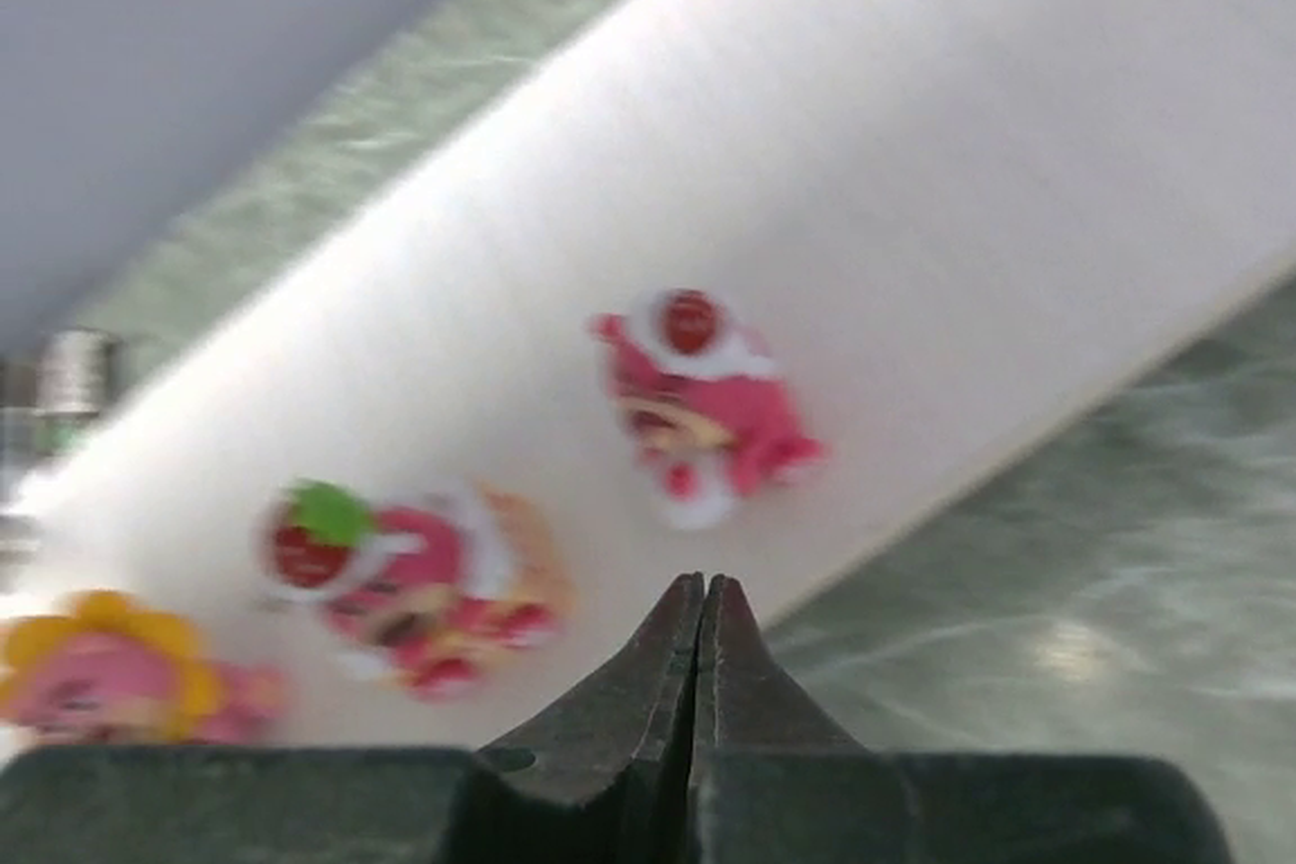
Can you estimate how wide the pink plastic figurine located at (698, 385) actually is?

3.7 cm

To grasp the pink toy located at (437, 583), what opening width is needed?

7.1 cm

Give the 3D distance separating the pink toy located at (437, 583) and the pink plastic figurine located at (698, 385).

7.8 cm

